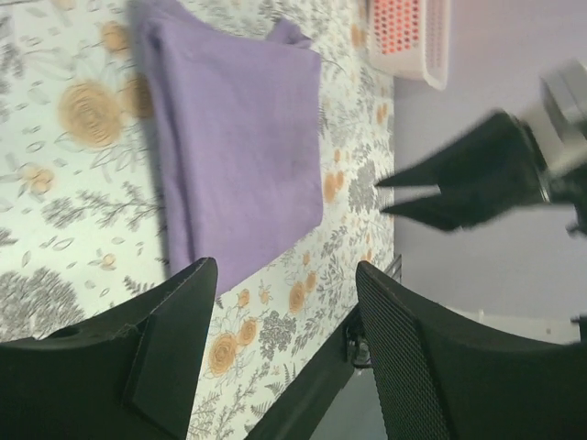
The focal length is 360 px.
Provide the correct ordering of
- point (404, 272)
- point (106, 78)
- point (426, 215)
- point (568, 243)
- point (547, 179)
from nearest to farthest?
point (106, 78)
point (547, 179)
point (426, 215)
point (568, 243)
point (404, 272)

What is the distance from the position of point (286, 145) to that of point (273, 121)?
0.032m

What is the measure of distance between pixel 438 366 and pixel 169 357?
6.7 cm

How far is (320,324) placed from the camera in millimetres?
541

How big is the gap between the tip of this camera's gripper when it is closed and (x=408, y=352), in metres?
0.072

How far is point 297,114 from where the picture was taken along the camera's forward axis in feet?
1.276

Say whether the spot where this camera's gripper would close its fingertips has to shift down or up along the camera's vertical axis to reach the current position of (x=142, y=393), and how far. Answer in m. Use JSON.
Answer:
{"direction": "down", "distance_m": 0.020}

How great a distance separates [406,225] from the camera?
901 millimetres

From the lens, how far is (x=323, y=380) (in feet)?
1.851

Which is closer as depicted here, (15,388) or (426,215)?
(15,388)

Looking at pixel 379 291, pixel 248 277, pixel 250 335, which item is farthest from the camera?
pixel 250 335

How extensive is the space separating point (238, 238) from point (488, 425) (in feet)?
0.906

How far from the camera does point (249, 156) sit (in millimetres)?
323

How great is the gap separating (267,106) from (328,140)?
0.671 ft

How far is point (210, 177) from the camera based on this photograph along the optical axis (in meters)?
0.281

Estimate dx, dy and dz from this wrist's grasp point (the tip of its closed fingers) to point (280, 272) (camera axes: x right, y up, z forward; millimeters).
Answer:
(-6, -41, 282)

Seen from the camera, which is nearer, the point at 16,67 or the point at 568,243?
the point at 16,67

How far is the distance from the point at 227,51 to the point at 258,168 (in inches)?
3.99

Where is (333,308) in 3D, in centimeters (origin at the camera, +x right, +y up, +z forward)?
(7.6, -13.8, 58.1)

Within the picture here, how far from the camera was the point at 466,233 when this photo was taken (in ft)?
2.772

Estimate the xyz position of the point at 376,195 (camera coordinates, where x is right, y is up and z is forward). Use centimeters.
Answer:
(18.7, 5.7, 74.6)

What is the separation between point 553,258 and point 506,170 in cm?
63.8

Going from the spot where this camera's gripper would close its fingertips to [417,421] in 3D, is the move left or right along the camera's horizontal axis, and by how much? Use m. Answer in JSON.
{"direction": "right", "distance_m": 0.031}

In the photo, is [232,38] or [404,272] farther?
[404,272]

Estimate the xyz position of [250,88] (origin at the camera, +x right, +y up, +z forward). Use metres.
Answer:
(-0.031, 0.119, 0.318)

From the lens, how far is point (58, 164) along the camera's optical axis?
0.208 m

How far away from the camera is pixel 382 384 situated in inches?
4.27
